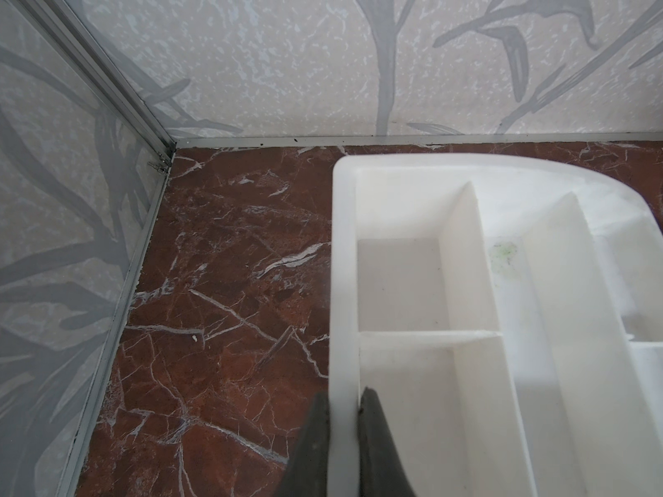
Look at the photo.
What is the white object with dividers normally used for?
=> Sorting and storing small items.
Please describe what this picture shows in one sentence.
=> A white tray divided into several compartments rests on a dark reddish-brown marble-patterned surface, beside pale walls decorated with grey plant-like designs, with dark gripper fingers visible at the bottom edge.
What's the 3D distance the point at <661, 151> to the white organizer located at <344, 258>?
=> 616 millimeters.
